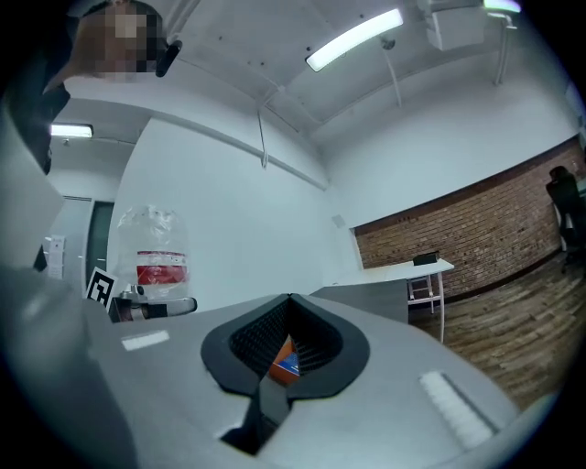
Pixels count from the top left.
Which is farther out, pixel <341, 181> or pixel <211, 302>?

pixel <341, 181>

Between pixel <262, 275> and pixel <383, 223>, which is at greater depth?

pixel <383, 223>

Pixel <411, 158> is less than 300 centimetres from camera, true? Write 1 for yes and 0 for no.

1

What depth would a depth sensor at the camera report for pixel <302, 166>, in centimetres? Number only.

168

